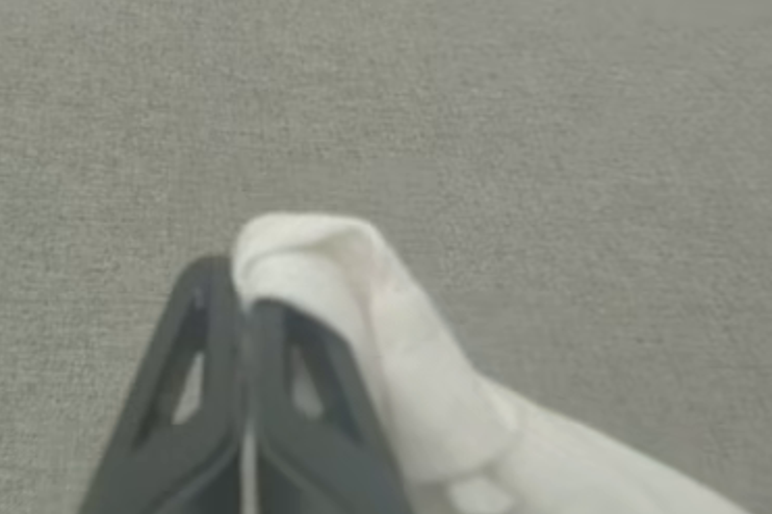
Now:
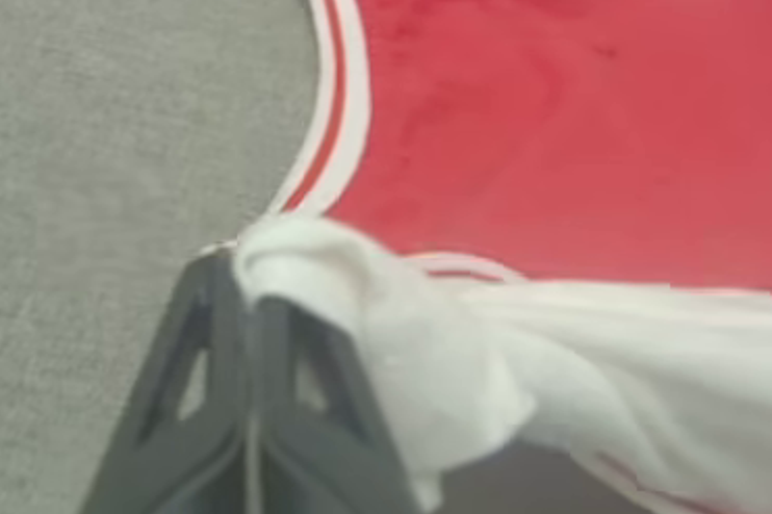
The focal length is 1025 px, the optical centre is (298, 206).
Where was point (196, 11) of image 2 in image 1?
out of view
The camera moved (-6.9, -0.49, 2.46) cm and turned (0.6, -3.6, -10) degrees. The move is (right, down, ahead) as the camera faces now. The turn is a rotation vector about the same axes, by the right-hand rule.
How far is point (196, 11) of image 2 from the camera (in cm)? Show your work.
Same point in image 1: out of view, so can't triangulate
Depth ≈ 31.7 cm
